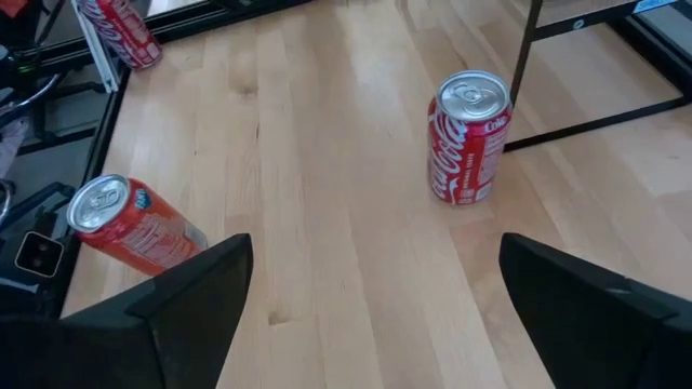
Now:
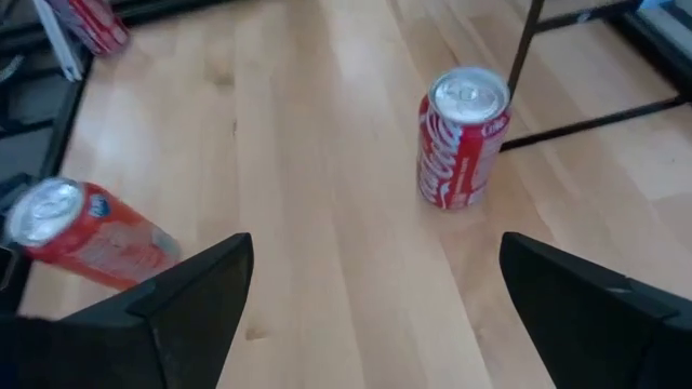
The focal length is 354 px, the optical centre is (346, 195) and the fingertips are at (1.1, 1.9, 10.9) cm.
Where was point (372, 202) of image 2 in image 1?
[386, 199]
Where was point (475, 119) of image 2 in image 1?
[478, 117]
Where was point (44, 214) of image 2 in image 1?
[97, 205]
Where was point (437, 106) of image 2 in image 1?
[444, 106]
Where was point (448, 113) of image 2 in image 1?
[453, 113]
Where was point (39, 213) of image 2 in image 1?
[93, 204]
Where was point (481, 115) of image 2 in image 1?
[484, 113]
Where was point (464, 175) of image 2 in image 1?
[470, 171]
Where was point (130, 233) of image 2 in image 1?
[167, 225]
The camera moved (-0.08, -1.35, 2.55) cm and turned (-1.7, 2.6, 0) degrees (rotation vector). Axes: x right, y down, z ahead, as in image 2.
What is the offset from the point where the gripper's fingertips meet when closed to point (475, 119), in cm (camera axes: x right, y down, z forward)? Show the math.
In image 1: (478, 117)
Lens distortion: small
With the camera's turn undone = (478, 117) rotated by (1.7, -2.6, 0) degrees = (461, 107)
Disparity in x = 461 - 475 = -14 px
Pixels from centre = 461 - 346 = 115 px
Depth = (focal length * move right - pixels from centre * move ahead) / disparity = (354 * (-0.08) - 115 * 2.55) / (-14) = (-28.32 - 293.25) / (-14) = -321.57 / (-14) = 23.0 cm
Right of the camera = (x - centre x) * depth / focal length = (475 - 346) * 23.0 / 354 = 8.4 cm
Down from the camera = (y - centre y) * depth / focal length = (119 - 195) * 23.0 / 354 = -4.9 cm
From the fingertips = (right, down, depth) - fingertips = (8.4, -4.9, 23.0) - (1.1, 1.9, 10.9) = (7.3, -6.8, 12.1) cm
Would closing now pinch that exact spot? no
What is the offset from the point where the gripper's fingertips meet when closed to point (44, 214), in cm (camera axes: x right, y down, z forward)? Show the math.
In image 1: (97, 205)
Lens distortion: small
With the camera's turn undone = (97, 205) rotated by (1.7, -2.6, 0) degrees = (72, 195)
Disparity in x = 72 - 44 = 28 px
Pixels from centre = 72 - 346 = -274 px
Depth = (focal length * move right - pixels from centre * move ahead) / disparity = (354 * (-0.08) - (-274) * 2.55) / 28 = (-28.32 - (-698.7)) / 28 = 670.38 / 28 = 23.9 cm
Right of the camera: about -20.7 cm
Down from the camera: about 1.3 cm
From the fingertips = (right, down, depth) - fingertips = (-20.7, 1.3, 23.9) - (1.1, 1.9, 10.9) = (-21.8, -0.6, 13.0) cm
Would closing now pinch that exact spot? no
